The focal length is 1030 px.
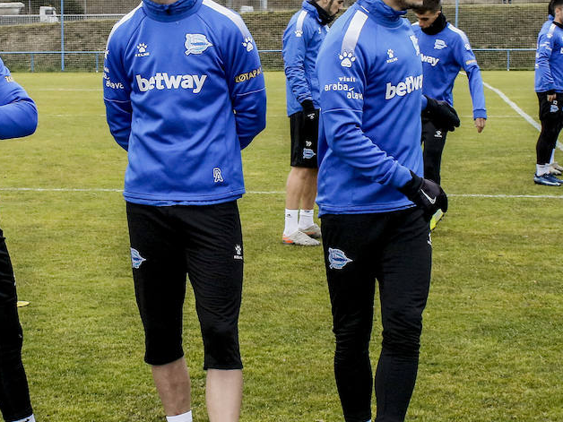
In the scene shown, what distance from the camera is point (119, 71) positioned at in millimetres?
4022

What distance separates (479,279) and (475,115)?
270 centimetres

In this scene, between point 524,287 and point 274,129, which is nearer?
point 524,287

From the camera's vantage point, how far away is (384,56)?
13.2ft

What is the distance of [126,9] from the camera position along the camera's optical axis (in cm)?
4013

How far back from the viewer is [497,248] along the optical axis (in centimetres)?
872

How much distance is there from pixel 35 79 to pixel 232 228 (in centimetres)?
3187

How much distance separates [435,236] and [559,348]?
328 cm

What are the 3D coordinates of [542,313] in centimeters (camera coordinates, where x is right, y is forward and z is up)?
(166, 672, -65)

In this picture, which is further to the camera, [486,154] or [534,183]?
[486,154]

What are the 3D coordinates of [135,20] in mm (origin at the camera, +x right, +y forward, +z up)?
(-567, 3976, 743)

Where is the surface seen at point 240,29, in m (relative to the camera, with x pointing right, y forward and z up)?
(-0.16, 3.95, 0.70)

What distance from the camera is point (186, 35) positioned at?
3.87 m

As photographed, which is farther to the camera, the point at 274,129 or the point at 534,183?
the point at 274,129

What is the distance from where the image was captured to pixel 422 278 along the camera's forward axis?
4092mm

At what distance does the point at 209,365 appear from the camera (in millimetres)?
4026

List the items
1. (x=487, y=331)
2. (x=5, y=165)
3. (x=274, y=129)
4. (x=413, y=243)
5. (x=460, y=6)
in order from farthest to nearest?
1. (x=460, y=6)
2. (x=274, y=129)
3. (x=5, y=165)
4. (x=487, y=331)
5. (x=413, y=243)

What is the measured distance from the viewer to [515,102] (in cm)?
2385

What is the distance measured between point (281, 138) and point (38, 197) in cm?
682

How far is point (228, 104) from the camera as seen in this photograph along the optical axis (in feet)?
13.1

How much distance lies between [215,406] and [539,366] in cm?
231

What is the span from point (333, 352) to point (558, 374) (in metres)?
1.20

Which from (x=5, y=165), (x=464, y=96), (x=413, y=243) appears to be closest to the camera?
(x=413, y=243)
